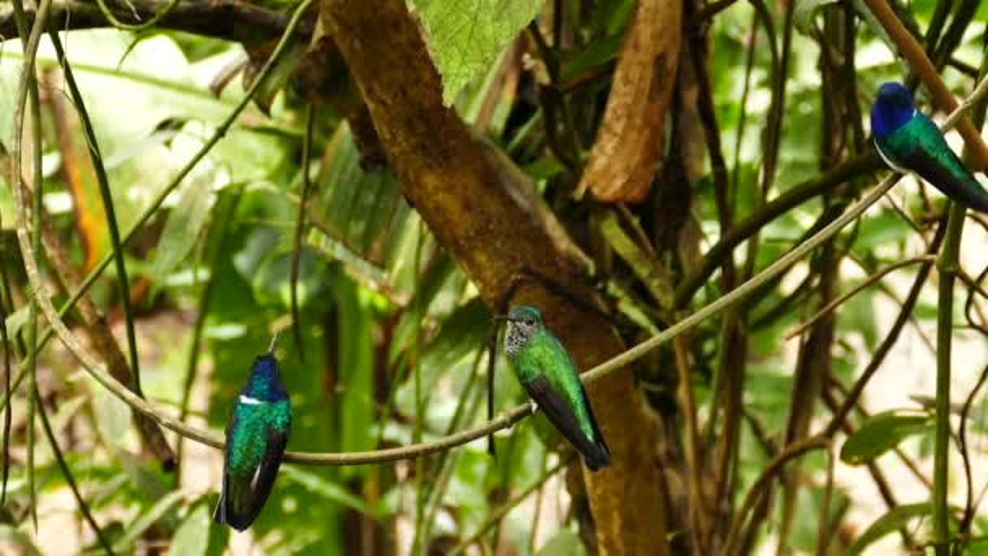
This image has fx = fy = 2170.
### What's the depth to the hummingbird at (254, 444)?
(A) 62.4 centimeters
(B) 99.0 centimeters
(B) 99.0 centimeters

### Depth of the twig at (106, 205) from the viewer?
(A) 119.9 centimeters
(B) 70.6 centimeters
(A) 119.9 centimeters

